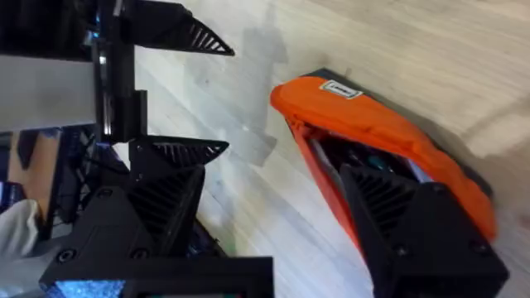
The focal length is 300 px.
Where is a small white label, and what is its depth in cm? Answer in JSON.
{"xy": [332, 86], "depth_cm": 29.7}
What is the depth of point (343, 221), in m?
0.261
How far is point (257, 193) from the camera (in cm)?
42.7
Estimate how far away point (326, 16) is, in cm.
34.2
